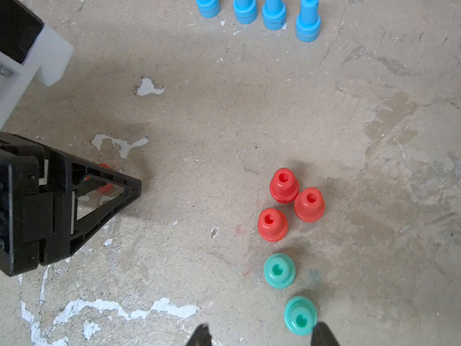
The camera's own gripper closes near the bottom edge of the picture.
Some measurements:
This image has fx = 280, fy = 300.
Only counting the approach direction, the teal stamp located at column 300, row 315 is forward of the fingertip plane by 2.9in.
